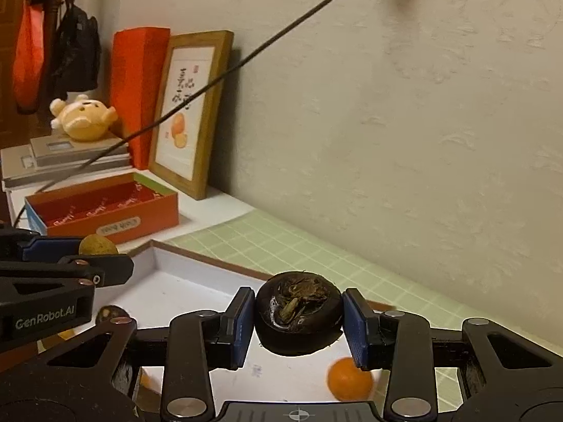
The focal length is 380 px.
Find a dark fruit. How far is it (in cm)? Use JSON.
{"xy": [298, 307], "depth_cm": 13.2}
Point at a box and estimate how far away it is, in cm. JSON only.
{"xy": [124, 208], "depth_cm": 55.2}
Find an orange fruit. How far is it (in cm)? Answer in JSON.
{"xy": [349, 383], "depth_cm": 31.0}
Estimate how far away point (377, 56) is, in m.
0.527
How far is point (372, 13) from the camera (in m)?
0.513
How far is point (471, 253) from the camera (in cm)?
48.7
